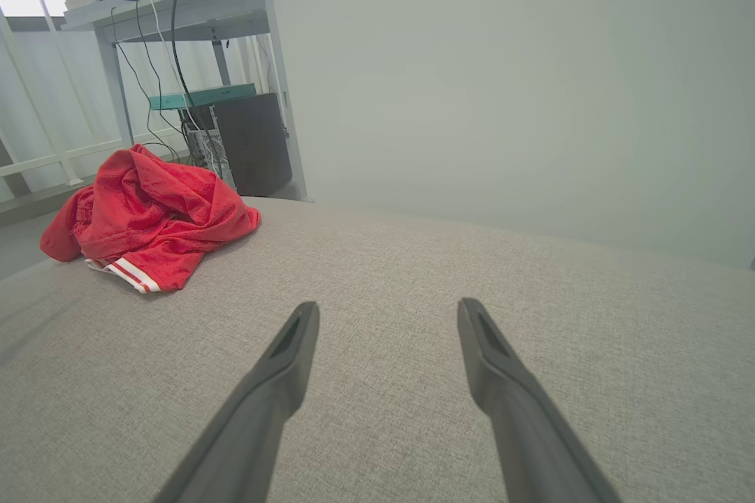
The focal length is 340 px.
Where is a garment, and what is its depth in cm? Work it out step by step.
Pixel: (158, 214)
Opposite edges: (130, 283), (176, 163)
Span in the image = sqrt((176 - 130)^2 + (283 - 163)^2) = 129 px
Physical span ≈ 13.4 cm
Depth = focal length * physical span / span in the image = 340 * 13.4 / 129 = 35.3 cm
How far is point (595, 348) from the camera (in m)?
0.229
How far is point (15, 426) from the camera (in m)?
0.226
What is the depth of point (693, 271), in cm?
31.3
